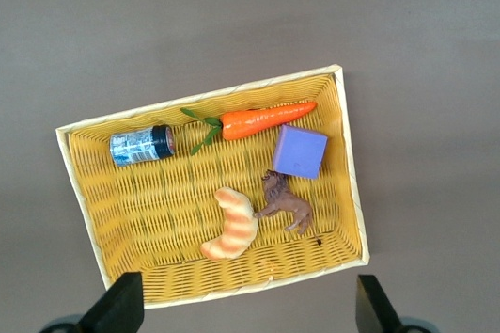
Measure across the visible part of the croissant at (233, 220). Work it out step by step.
True size ≈ 10.6 cm
Opposite edges: (223, 258), (241, 193)
Size in pixels = √((241 - 223)² + (258 - 193)²) = 67 px
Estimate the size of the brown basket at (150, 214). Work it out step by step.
True size ≈ 38.7 cm
Opposite edges: (86, 225), (353, 164)
Size in pixels = √((353 - 86)² + (225 - 164)²) = 274 px
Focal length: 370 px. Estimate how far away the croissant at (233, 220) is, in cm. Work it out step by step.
Depth = focal length · true size / size in pixels = 370 · 10.6 / 67 = 58.5 cm
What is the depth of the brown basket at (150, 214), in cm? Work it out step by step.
Depth = focal length · true size / size in pixels = 370 · 38.7 / 274 = 52.3 cm
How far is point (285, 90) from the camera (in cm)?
51.2
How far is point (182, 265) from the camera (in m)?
0.582
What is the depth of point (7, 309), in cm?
58.0
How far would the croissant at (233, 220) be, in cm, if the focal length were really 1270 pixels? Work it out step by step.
Depth = focal length · true size / size in pixels = 1270 · 10.6 / 67 = 200.9 cm
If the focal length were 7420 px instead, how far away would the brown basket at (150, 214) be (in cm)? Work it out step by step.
Depth = focal length · true size / size in pixels = 7420 · 38.7 / 274 = 1048.0 cm
